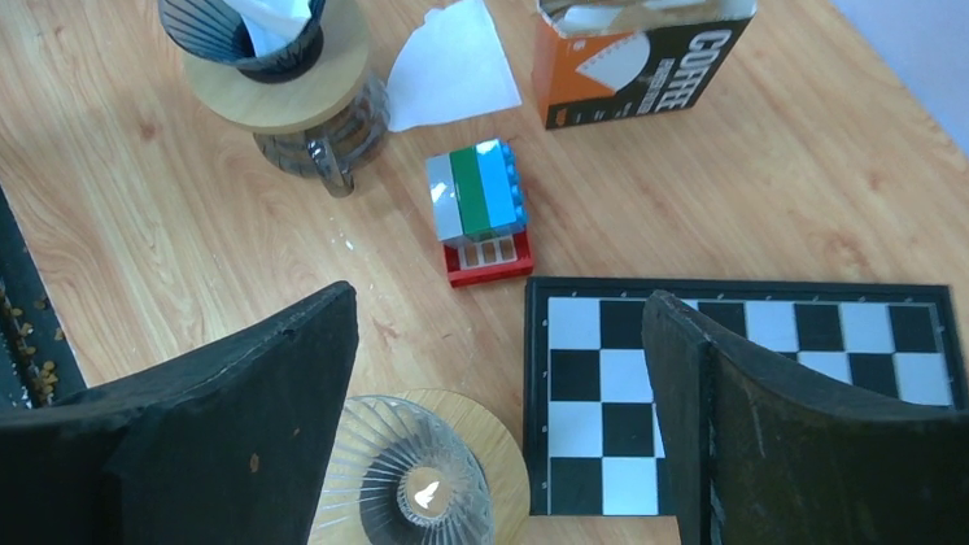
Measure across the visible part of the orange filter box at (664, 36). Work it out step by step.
Physical size ≈ 14.2 cm
Edges: (534, 48), (743, 29)
Size in the image = √((743 - 534)² + (48 - 29)²) = 210 px
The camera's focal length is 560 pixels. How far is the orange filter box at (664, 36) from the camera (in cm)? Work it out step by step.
Depth = focal length × physical size / size in the image = 560 × 14.2 / 210 = 37.9 cm
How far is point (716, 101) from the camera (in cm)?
48.9
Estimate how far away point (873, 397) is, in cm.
7.5
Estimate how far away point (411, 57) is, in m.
0.486
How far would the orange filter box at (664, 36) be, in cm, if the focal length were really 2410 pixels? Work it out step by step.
Depth = focal length × physical size / size in the image = 2410 × 14.2 / 210 = 163.0 cm
